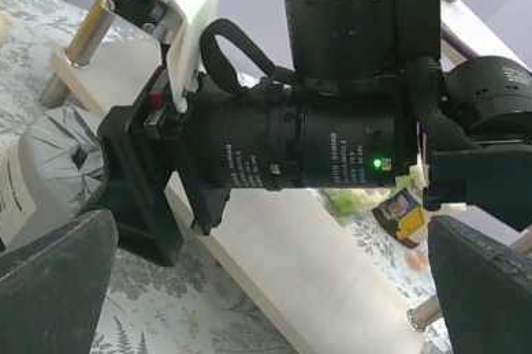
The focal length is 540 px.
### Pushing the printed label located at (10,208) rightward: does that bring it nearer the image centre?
yes

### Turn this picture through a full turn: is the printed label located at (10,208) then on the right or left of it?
left

